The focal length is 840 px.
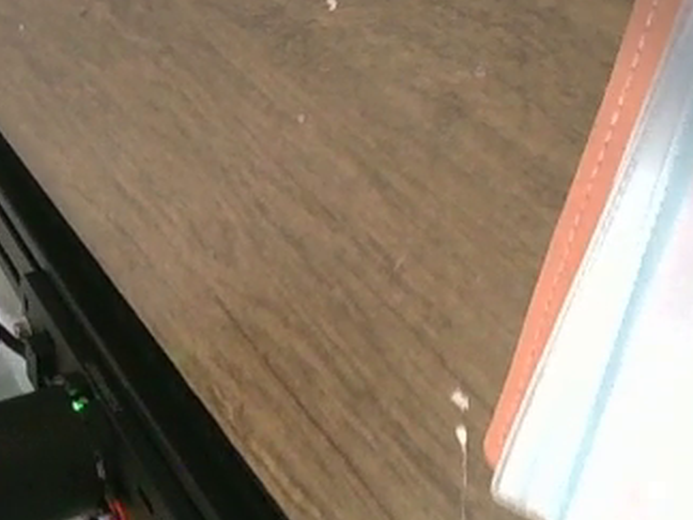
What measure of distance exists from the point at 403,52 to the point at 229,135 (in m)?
0.078

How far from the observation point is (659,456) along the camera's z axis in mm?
132

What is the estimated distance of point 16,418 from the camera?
0.344 m

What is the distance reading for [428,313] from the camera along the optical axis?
187mm

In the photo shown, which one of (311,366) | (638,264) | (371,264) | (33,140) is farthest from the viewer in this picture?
(33,140)

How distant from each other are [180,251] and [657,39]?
18.6 cm

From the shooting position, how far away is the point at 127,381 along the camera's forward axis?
34.5 centimetres

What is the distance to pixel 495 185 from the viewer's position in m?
0.164

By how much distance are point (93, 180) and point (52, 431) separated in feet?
0.359

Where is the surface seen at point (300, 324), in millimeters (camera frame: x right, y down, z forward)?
(-13, 18, 231)

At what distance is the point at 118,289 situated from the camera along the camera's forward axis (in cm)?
36.0

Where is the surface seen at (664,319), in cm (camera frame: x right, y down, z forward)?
(4.6, 0.9, 12.6)

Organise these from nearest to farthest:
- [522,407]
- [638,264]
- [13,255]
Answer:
[638,264]
[522,407]
[13,255]

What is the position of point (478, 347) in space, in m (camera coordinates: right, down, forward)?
(0.027, 0.019, 0.176)

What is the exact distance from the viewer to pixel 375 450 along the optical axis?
21.4cm

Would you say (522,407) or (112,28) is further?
(112,28)

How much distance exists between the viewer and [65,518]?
35.6 cm

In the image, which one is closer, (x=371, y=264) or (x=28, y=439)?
(x=371, y=264)

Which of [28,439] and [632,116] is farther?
[28,439]

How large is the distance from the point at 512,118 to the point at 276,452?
0.141m

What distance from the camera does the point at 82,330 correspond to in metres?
0.379

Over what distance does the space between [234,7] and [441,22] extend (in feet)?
0.255
